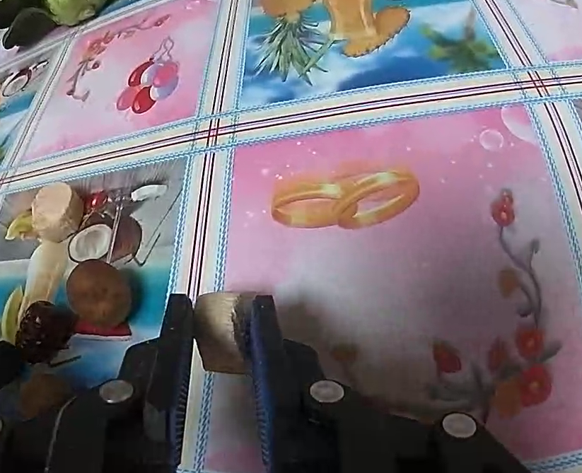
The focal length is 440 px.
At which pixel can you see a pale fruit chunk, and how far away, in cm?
(218, 340), 11.5 cm

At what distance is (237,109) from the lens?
0.190 meters

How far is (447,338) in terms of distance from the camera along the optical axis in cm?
12.4

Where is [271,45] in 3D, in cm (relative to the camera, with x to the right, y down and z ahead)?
(-0.8, -9.7, 20.7)

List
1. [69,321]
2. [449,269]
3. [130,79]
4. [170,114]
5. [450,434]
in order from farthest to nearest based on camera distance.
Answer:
[130,79]
[170,114]
[69,321]
[449,269]
[450,434]

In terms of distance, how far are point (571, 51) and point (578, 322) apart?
123 mm

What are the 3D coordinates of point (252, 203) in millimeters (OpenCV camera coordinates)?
(-15, -13, 164)

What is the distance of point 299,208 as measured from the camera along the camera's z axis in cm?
15.8

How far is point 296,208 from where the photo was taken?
0.520 ft

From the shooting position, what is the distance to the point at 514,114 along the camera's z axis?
151 millimetres

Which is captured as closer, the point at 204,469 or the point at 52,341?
the point at 204,469

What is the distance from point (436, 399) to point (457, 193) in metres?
0.069

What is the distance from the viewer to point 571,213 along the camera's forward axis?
12.8 cm

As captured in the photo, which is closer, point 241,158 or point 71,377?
point 71,377

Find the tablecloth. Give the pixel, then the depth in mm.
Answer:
[367,283], 139 mm

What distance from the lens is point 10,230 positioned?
197 mm

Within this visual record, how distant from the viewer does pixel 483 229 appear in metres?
0.136

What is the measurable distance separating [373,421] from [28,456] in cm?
6.3
